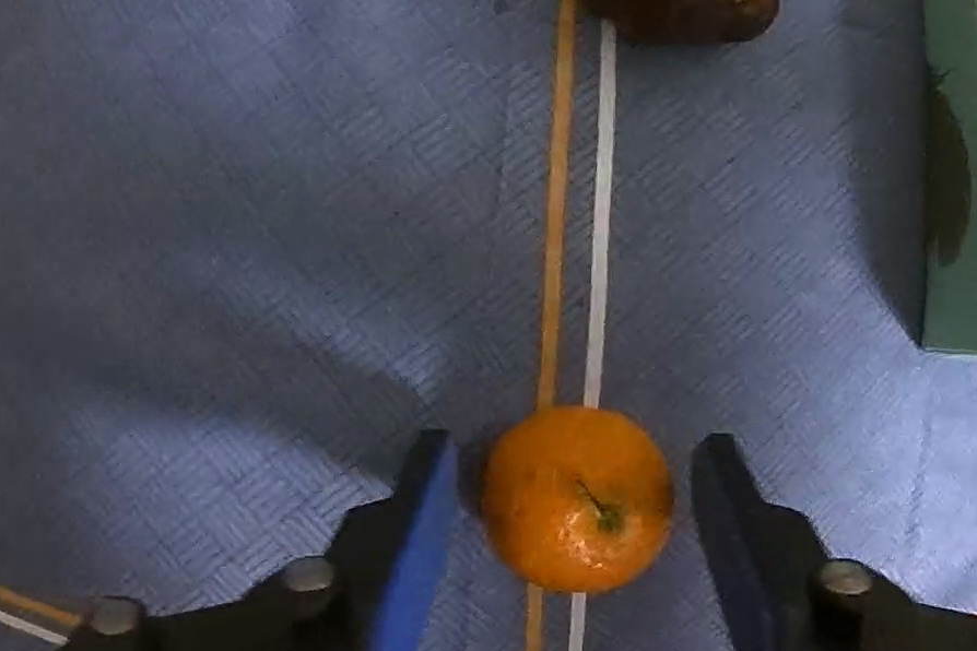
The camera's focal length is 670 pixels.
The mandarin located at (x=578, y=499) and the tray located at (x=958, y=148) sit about 12.3 centimeters from each other.
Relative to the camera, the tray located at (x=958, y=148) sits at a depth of 14.5 centimeters.
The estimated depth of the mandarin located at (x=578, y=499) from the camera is 11.2 centimeters.
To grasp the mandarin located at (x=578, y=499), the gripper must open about 3.6 centimeters.
